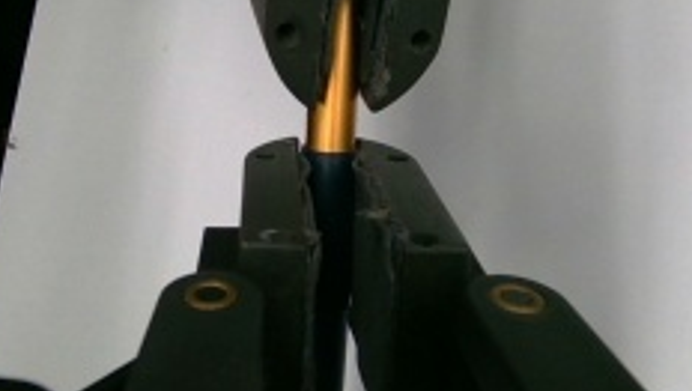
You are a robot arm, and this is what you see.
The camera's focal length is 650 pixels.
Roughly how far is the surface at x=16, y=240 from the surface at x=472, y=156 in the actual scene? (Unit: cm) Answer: 15 cm
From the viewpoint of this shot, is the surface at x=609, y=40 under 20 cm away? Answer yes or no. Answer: no
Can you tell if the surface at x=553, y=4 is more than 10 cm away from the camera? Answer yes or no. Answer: yes
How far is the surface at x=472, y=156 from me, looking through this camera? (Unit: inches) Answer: Looks like 9 in.
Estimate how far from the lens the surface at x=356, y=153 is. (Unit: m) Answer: 0.12 m or so.
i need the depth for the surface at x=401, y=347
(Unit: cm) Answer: I'd say 8 cm.
